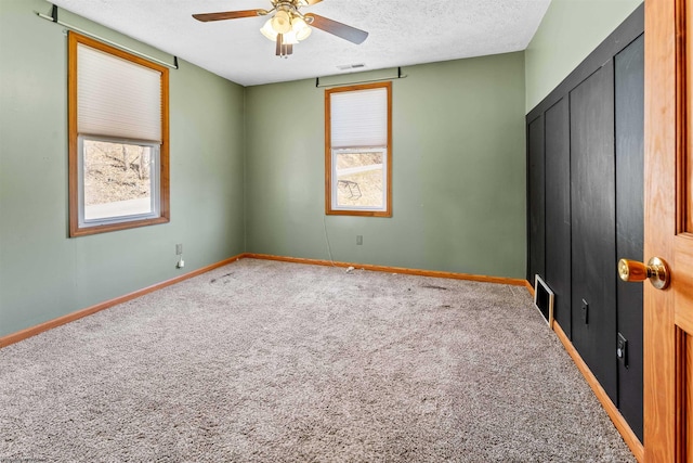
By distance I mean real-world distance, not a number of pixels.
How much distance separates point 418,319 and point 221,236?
122 inches

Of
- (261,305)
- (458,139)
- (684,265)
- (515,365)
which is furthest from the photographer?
(458,139)

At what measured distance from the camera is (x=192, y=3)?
2.84m

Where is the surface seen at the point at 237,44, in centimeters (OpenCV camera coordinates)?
(-111, -190, 369)

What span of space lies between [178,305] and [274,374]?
5.66ft

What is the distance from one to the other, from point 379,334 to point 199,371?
1268 millimetres

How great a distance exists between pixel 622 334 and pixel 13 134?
398 centimetres

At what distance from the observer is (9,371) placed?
7.24ft

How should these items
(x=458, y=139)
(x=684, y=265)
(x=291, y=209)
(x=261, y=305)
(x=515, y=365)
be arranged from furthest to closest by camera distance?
(x=291, y=209) → (x=458, y=139) → (x=261, y=305) → (x=515, y=365) → (x=684, y=265)

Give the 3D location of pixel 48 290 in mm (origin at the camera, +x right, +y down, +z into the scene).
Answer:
(-2400, 470, 2904)

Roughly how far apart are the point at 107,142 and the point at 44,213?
913 mm

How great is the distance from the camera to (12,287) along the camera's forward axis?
266 cm

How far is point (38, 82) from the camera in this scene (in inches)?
109

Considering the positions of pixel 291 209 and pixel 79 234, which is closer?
pixel 79 234

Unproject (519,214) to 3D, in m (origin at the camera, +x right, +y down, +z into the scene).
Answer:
(1.94, -0.19, 4.05)

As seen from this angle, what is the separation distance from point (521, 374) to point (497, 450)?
2.37 ft

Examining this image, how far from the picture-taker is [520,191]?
4.03 metres

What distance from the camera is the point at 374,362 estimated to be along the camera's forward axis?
7.55ft

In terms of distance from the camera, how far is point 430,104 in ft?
14.2

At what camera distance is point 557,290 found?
8.96ft

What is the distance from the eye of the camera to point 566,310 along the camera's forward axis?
2.47 metres

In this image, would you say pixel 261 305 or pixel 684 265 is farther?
pixel 261 305

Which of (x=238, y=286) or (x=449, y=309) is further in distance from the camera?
(x=238, y=286)
